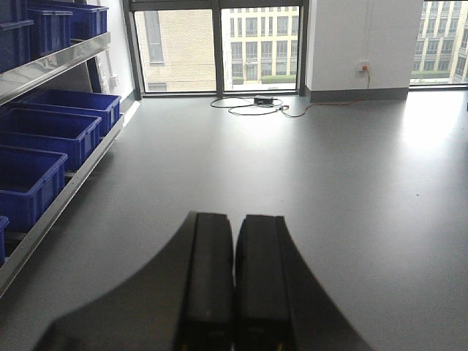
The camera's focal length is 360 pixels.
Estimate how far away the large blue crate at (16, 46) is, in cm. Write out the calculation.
Physical size ≈ 15.8 cm
Opposite edges: (16, 22), (16, 66)
Apparent size = 66 − 22 = 44 px
Distance from the camera = focal length × physical size / apparent size = 360 × 15.8 / 44 = 129.3 cm
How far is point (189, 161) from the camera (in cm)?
229.3
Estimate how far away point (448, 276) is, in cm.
131.2
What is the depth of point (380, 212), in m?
1.701
